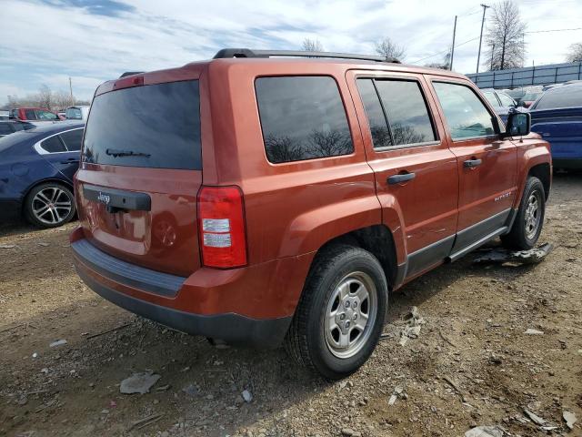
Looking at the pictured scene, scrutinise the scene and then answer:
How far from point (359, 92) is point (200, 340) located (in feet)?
6.88

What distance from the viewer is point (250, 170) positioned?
2107 millimetres

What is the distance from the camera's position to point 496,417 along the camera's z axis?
7.73ft

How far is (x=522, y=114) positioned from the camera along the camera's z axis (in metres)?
3.99

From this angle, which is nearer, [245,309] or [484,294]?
[245,309]

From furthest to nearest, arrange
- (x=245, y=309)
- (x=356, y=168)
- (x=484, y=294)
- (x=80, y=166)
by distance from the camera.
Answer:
(x=484, y=294) → (x=80, y=166) → (x=356, y=168) → (x=245, y=309)

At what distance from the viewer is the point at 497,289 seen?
3.91 m

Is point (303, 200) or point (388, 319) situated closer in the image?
point (303, 200)

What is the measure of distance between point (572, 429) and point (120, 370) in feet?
8.85

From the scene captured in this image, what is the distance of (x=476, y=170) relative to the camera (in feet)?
11.9

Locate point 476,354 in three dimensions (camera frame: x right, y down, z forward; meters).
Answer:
(1.25, 0.92, 2.93)

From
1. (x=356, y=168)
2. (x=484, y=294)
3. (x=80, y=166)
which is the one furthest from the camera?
(x=484, y=294)

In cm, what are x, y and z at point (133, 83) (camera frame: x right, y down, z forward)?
(-92, -79, 253)

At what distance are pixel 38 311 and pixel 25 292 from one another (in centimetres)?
55

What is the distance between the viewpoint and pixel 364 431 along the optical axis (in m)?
2.31

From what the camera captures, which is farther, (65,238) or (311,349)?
(65,238)

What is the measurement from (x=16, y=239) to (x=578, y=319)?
656cm

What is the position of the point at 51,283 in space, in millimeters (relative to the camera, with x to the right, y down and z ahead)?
(-2451, 665, 4441)

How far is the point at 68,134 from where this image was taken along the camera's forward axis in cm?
687

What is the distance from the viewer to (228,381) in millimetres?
2758

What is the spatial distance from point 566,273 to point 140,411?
390 centimetres

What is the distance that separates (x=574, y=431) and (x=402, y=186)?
163 centimetres

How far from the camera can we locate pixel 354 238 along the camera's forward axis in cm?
279
